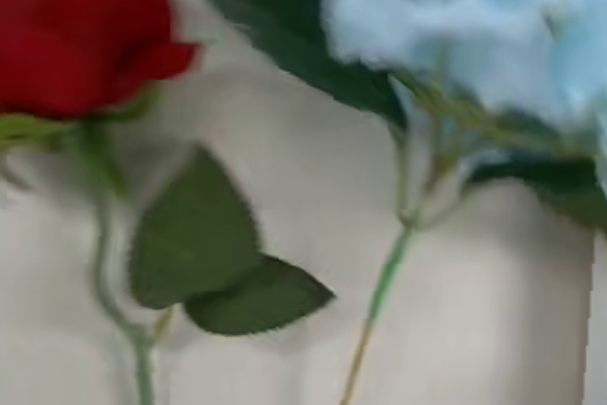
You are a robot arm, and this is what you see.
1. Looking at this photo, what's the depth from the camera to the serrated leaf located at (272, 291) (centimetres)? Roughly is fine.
23 centimetres
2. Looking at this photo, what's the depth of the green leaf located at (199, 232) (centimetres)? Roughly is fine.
20 centimetres
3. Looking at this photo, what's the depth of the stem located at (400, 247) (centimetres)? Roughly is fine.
27 centimetres
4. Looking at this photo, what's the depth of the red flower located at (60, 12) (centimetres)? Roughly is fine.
19 centimetres
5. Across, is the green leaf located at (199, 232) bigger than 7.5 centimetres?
no
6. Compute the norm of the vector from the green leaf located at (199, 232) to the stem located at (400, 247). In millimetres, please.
109 millimetres
